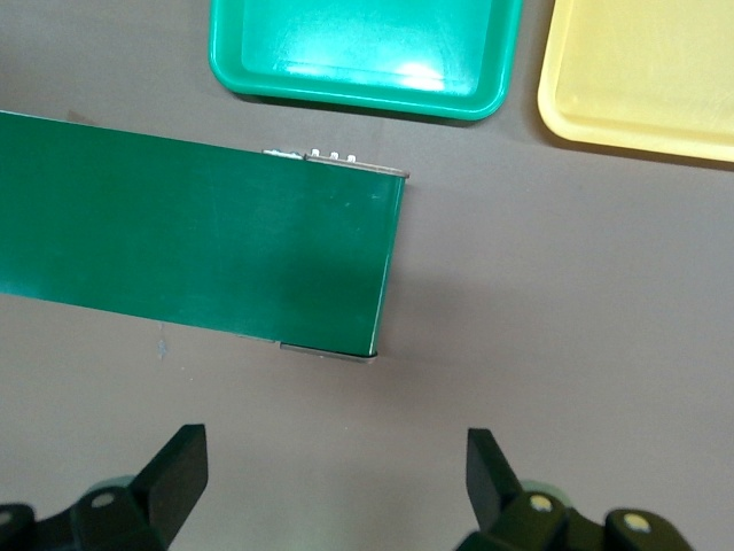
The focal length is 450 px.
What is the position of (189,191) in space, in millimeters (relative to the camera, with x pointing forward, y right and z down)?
(346, -141, -67)

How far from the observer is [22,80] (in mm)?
406

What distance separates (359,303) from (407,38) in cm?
23.3

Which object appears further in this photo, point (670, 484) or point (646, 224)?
point (670, 484)

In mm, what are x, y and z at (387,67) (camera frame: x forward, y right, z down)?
(387, 15, -184)

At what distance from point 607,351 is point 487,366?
117 millimetres

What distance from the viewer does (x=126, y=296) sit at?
1.195 ft

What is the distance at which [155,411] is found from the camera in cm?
46.9

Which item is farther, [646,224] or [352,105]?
[646,224]

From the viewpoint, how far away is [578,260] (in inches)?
16.33

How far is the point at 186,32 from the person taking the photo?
391 mm

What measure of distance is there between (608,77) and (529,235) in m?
0.149

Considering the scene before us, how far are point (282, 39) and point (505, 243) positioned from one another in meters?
0.271

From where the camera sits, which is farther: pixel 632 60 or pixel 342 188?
pixel 632 60

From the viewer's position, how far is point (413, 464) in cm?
46.8

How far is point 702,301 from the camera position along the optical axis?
417mm

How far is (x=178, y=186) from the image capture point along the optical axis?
0.346 meters
